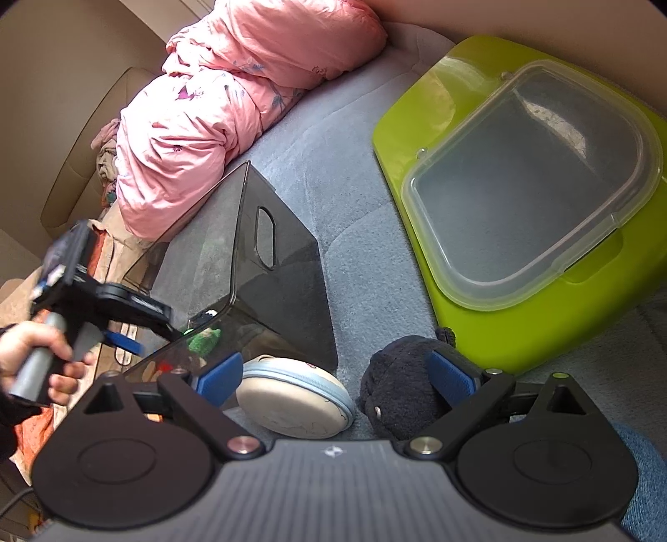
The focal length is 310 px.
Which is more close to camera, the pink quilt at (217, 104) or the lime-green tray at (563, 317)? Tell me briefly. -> The lime-green tray is nearer.
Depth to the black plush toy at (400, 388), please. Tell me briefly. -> Roughly 155 mm from the viewpoint.
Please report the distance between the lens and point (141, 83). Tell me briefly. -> Somewhere near 1288 mm.
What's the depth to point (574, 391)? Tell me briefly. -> About 68 mm.
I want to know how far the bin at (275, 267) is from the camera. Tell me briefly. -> The depth is 260 mm.
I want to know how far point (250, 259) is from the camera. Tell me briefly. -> 230 mm, roughly.
